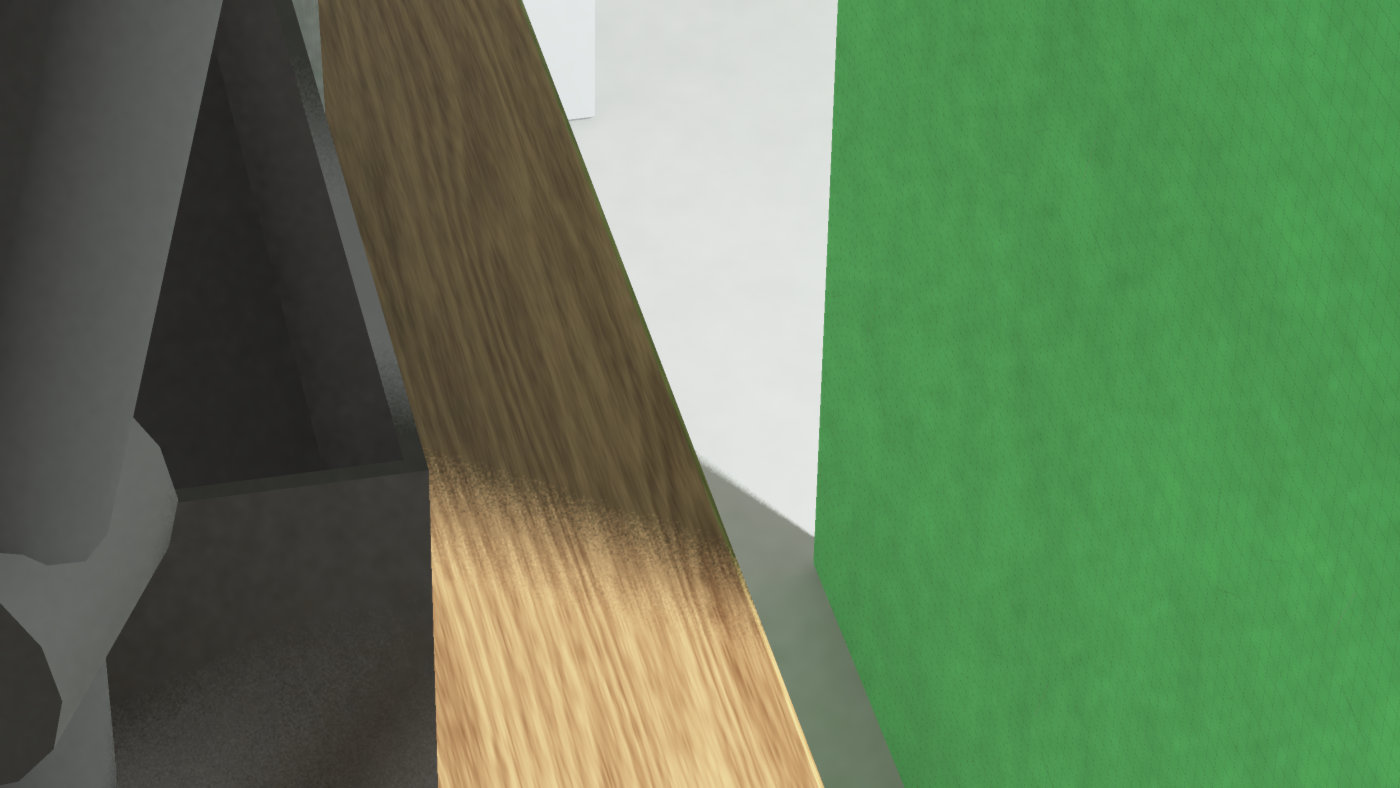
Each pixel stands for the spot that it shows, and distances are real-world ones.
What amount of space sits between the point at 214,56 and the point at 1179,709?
622 millimetres

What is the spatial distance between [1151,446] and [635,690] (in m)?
0.705

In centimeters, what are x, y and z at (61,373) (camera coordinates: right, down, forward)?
(-12.5, -0.4, 80.3)

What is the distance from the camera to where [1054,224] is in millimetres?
1848

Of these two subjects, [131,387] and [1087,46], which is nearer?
[131,387]

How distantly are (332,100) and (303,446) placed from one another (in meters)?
0.183

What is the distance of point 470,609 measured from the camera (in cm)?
110.3

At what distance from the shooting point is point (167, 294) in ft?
3.969

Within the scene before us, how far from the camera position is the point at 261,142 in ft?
3.951

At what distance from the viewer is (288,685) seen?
0.986m

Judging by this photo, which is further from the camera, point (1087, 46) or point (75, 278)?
point (1087, 46)

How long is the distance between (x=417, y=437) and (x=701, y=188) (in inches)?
70.02

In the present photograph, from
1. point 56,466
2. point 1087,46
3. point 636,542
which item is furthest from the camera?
point 1087,46

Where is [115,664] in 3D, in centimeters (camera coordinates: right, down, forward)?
(-13.8, 6.4, 97.0)

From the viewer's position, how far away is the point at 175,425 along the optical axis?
116.0 centimetres

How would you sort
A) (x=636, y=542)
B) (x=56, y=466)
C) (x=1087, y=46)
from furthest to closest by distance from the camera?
(x=1087, y=46), (x=636, y=542), (x=56, y=466)

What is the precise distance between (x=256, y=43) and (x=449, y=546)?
165mm

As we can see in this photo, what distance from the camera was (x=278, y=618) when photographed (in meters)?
0.973

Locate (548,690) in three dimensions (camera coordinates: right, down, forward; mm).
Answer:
(-40, 78, 1077)

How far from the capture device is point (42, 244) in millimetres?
780

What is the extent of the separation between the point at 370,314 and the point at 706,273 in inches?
65.27

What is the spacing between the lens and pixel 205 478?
114.1cm

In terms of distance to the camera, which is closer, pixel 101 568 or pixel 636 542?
pixel 101 568
